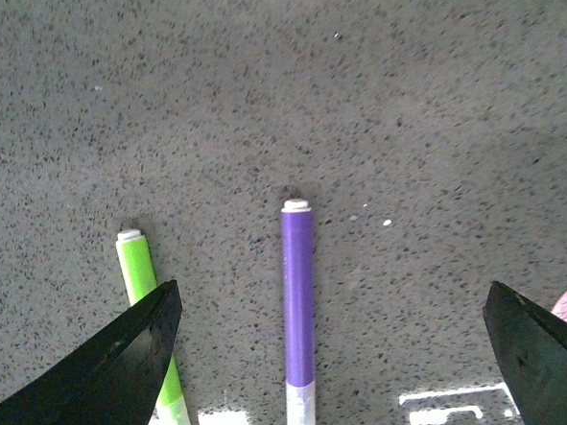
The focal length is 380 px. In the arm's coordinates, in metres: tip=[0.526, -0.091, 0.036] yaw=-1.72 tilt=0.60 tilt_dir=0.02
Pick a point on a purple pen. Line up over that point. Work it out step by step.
Purple pen: at (297, 225)
Going straight down, the gripper lands at: (329, 270)
Offset right in the picture ≈ -0.017 m
Offset up in the picture ≈ 0.023 m
Picture right, in the arm's axes = (cos(yaw), sin(yaw)) = (cos(-1.72), sin(-1.72)) = (-0.149, -0.989)
Picture up, in the arm's axes = (-sin(yaw), cos(yaw)) = (0.989, -0.149)
Move = offset right · picture right + offset up · picture up = -0.017 · (-0.149, -0.989) + 0.023 · (0.989, -0.149) = (0.025, 0.013) m
Target = tip + move = (0.526, -0.091) + (0.025, 0.013) = (0.551, -0.078) m
Distance to move = √(0.025² + 0.013²) = 0.028 m
Lined up before moving (within 0.02 m)? 0.028 ≥ 0.02, so no
